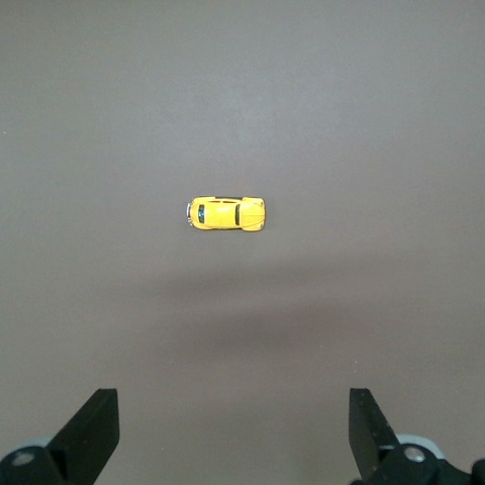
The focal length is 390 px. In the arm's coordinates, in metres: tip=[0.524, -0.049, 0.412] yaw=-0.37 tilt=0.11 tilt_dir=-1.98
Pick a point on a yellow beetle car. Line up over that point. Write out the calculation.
Yellow beetle car: pixel (208, 212)
Spot straight below the gripper: (253, 232)
Error right in the image ≈ -0.061 m
Error up in the image ≈ 0.033 m
Image right, in the arm's axes = (cos(yaw), sin(yaw)) = (cos(-0.37), sin(-0.37)) = (0.932, -0.362)
Image up, in the arm's axes = (-sin(yaw), cos(yaw)) = (0.362, 0.932)
Move = error right · image right + error up · image up = -0.061 · (0.932, -0.362) + 0.033 · (0.362, 0.932) = (-0.045, 0.053) m
Goal = tip + move = (0.524, -0.049) + (-0.045, 0.053) = (0.479, 0.004) m
Length of the move = √((-0.045)² + 0.053²) = 0.070 m
Lined up to begin with (within 0.02 m)? 0.070 ≥ 0.02, so no
